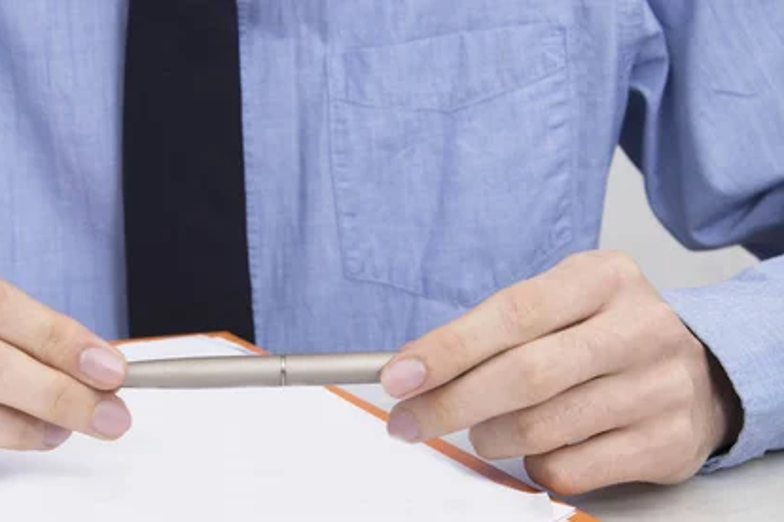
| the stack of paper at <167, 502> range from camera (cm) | 71 |
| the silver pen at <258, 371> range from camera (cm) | 71 |
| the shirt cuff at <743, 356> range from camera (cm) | 79 |
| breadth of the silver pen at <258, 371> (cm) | 1 |
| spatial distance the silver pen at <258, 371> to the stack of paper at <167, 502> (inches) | 2 |
